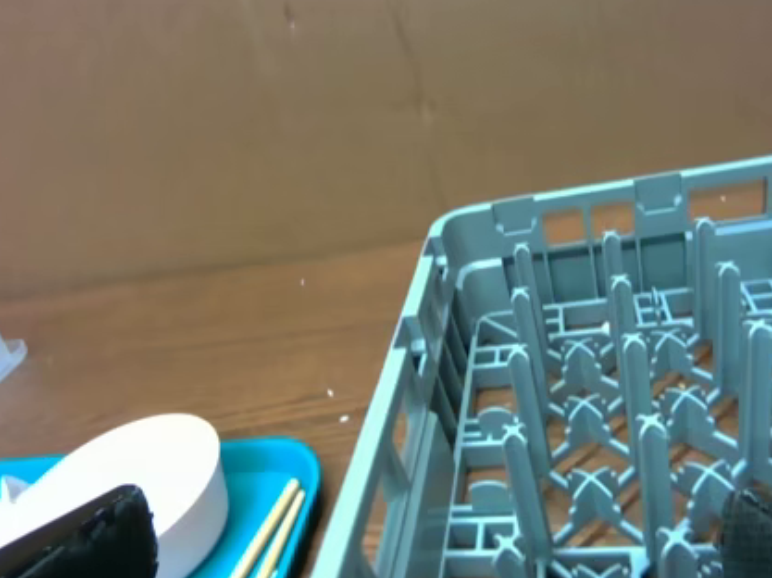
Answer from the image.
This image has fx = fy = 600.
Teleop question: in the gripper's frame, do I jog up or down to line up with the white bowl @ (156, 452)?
down
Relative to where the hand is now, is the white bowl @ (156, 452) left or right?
left
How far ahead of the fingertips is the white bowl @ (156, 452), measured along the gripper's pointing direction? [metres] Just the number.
0.228
